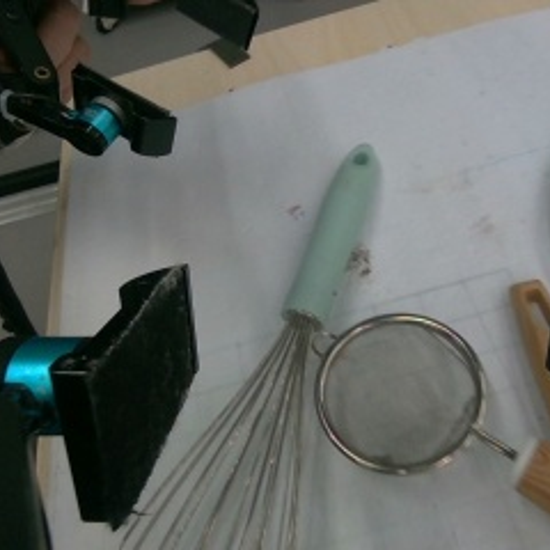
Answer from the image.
Q: If someone pokes the right side of the pale green handle from the camera's perspective, does it slide closer or farther with respect to the whisk?
A: Closer.
Q: Taking x as the pixel column, increasing rightward, which object would argmax over x return: the pale green handle or the whisk?
A: The pale green handle.
